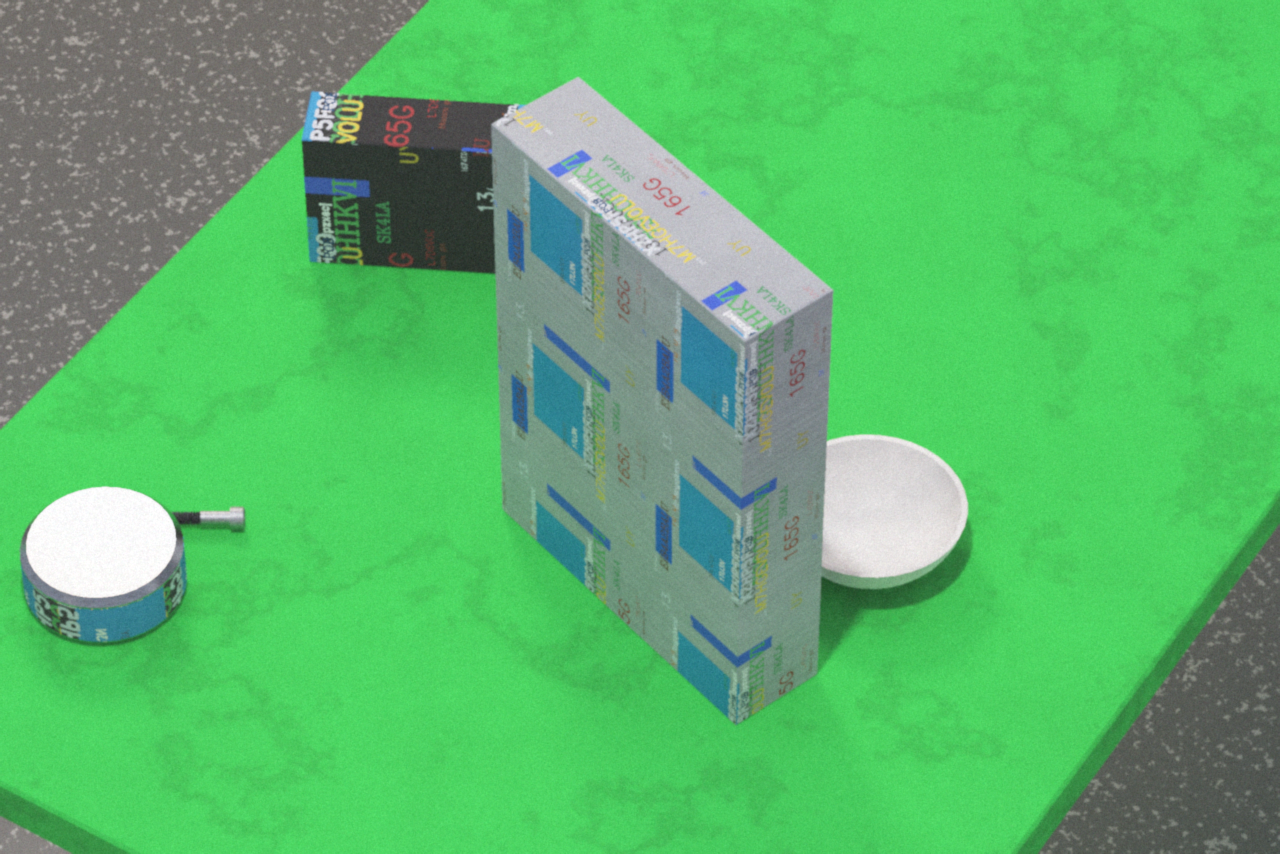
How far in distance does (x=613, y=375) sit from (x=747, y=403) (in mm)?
114

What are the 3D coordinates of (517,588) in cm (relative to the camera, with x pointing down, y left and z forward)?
(8.5, 6.4, 254.1)

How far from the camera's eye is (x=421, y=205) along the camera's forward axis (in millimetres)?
2669

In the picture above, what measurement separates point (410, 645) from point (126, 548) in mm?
156

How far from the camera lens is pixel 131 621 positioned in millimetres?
2502

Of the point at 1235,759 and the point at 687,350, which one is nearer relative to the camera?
the point at 687,350

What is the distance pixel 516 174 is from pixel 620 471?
167 millimetres

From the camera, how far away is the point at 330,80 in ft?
12.908

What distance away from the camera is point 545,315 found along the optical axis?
7.970 feet

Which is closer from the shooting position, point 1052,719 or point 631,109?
point 1052,719

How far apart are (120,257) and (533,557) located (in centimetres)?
130.0

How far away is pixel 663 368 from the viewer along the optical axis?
235.3 cm

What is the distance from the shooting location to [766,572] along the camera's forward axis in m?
2.408

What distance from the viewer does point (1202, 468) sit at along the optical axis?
2601 millimetres

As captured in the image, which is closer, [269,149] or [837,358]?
[837,358]

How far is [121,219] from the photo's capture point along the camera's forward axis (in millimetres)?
3822

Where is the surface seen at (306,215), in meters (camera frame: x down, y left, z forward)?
(-0.117, 0.185, 2.683)
